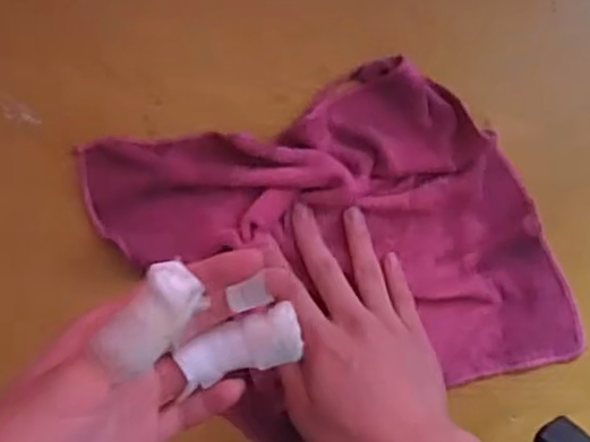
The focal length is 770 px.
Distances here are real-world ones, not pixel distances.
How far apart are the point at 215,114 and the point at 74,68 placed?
0.330ft

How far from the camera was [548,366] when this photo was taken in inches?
20.73

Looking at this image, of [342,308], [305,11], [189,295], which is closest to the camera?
[189,295]

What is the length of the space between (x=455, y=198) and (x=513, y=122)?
7.7 cm

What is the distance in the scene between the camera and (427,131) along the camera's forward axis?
51.6cm

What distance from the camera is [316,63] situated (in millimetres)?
541

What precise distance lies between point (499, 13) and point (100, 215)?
31.5cm

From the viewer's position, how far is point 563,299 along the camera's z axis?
52.4 cm

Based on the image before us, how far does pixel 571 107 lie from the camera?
1.788 feet

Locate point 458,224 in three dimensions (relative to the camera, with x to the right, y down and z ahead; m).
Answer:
(0.112, 0.002, 0.521)

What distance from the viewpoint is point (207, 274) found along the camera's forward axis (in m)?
0.349

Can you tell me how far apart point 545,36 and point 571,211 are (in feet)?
0.426

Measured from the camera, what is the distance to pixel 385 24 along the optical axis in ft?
1.763

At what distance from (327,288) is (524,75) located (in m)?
0.215

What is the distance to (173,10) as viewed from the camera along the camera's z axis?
52.5 cm

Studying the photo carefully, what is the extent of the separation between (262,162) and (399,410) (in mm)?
180

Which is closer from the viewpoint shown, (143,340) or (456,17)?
(143,340)

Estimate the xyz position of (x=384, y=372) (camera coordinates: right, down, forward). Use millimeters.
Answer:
(53, 88, 458)

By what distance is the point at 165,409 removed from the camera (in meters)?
0.379

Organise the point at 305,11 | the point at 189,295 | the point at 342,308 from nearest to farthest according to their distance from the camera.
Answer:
the point at 189,295
the point at 342,308
the point at 305,11

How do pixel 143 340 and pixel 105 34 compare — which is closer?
pixel 143 340

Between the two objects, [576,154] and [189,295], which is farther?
[576,154]

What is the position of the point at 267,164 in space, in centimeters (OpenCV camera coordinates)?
(-1.7, -3.8, 50.9)
